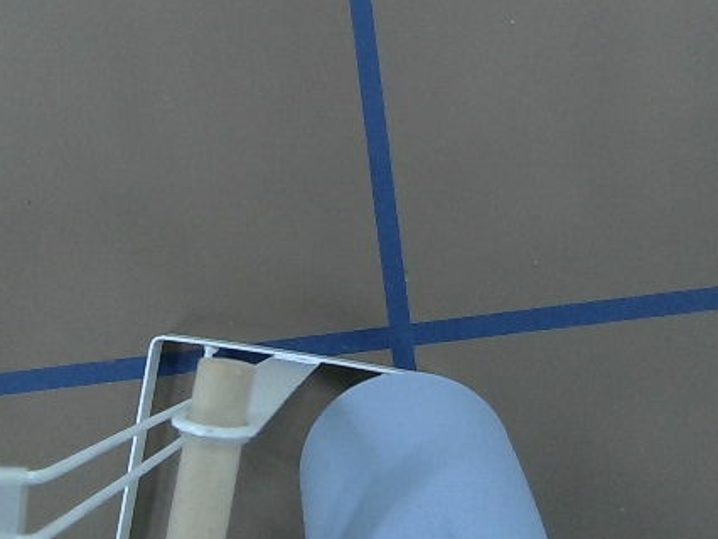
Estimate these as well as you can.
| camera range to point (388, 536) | 209 mm |
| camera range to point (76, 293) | 362 mm |
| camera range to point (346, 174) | 356 mm |
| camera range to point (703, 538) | 346 mm |
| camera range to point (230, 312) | 358 mm |
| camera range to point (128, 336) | 360 mm |
